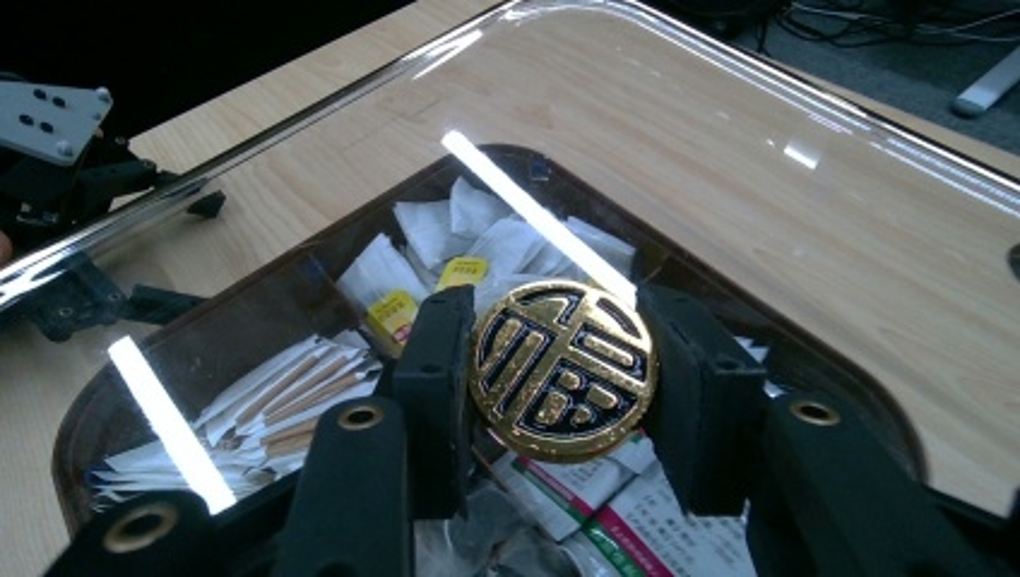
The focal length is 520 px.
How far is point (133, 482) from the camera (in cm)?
21.3
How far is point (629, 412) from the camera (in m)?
0.09
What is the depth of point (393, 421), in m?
0.07
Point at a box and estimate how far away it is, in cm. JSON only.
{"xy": [82, 421], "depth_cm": 21.3}
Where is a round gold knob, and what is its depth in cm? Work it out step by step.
Pixel: (564, 369)
Endpoints: (564, 280), (564, 460)
Apparent size = 460 - 280 = 180 px
Actual size ~ 3.3 cm
Depth = focal length * actual size / apparent size = 520 * 3.3 / 180 = 9.5 cm
